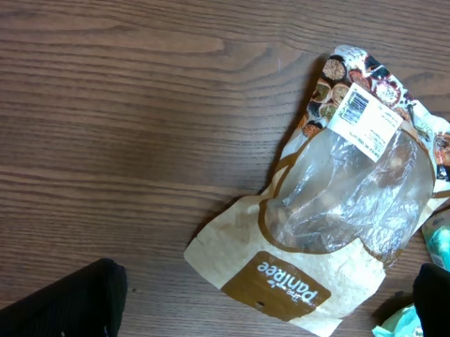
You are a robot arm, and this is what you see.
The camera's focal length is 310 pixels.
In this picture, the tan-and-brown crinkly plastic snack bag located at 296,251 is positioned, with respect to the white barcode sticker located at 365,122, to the left.
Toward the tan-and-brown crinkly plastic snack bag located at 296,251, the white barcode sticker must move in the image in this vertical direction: down.
